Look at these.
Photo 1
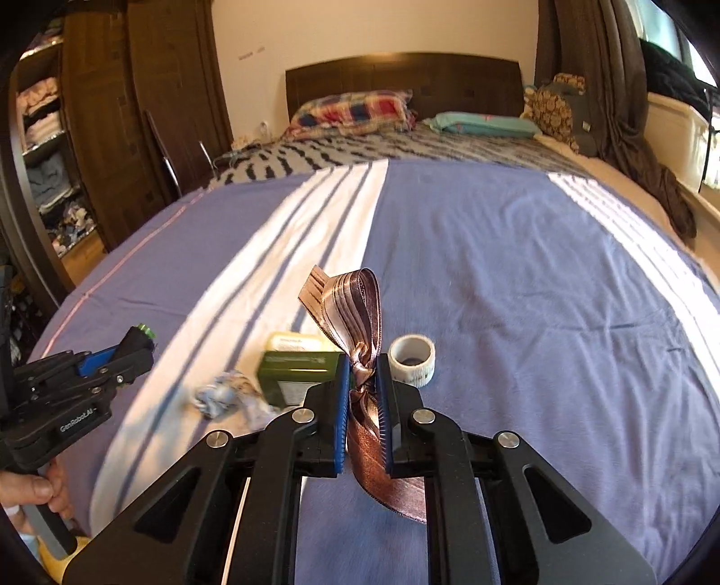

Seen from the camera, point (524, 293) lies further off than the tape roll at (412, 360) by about 58 mm.
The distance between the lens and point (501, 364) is 188 mm.
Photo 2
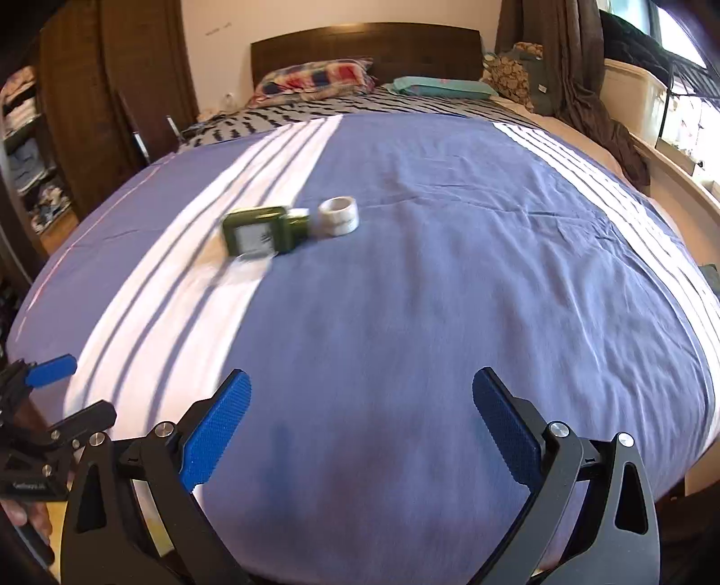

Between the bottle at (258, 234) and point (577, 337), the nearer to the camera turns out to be point (577, 337).
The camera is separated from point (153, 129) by 1102 mm.
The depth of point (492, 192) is 309 mm.
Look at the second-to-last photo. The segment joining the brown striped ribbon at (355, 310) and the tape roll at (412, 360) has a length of 84 mm.
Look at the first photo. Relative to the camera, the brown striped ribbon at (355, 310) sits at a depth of 133 mm.
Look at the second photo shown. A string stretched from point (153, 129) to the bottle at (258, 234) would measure 1748 mm.
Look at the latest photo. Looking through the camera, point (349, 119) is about 646 mm away.
